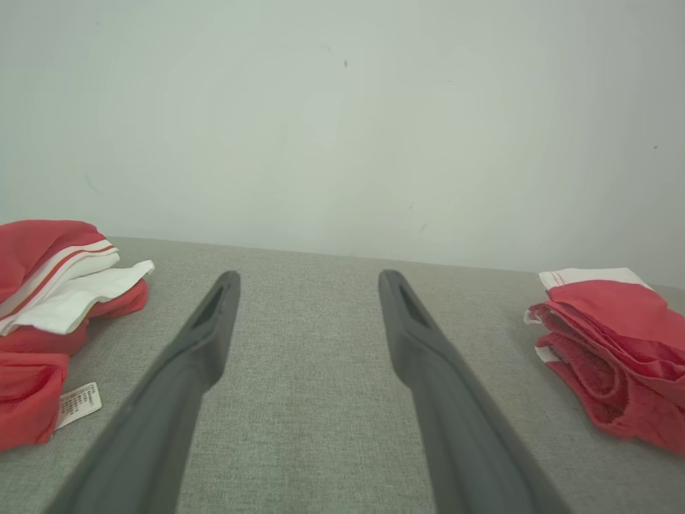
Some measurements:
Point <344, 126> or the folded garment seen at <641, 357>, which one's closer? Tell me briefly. Closer: the folded garment seen at <641, 357>
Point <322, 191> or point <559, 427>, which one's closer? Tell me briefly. Closer: point <559, 427>
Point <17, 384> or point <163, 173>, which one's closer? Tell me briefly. Closer: point <17, 384>
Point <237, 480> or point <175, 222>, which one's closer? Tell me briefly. Closer: point <237, 480>
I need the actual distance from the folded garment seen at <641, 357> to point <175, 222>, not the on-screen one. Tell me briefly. It's about 619 mm.
